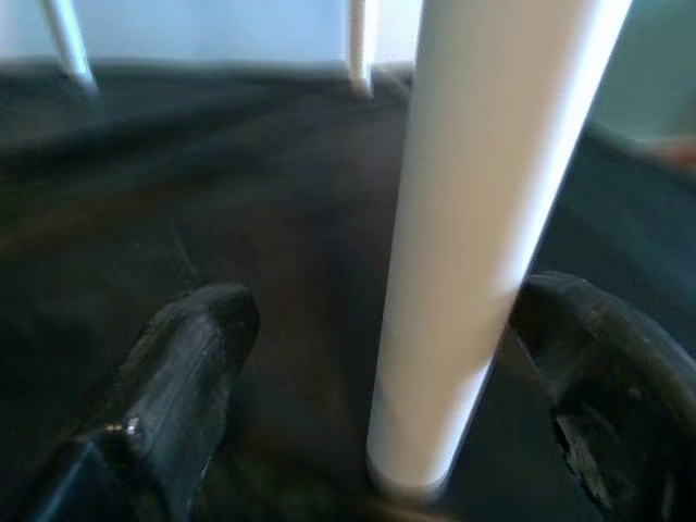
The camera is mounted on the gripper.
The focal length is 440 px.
What's the camera's distance to pixel (546,128)? Roughly is fine. Write numbers in words.
=> three inches
How far from the camera would you say pixel (451,335) is? Roughly is fine. Write numbers in words.
=> three inches
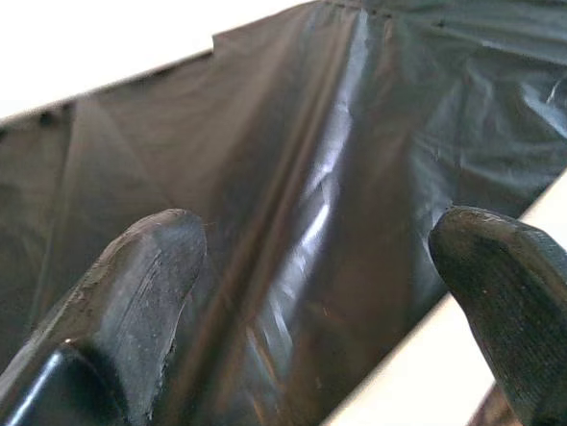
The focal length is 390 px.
What's the camera's distance to pixel (161,244)? Roughly is fine. Write numbers in words.
=> three inches
How far from the camera would you say pixel (141,366) is? Roughly is fine. Write numbers in words.
=> three inches
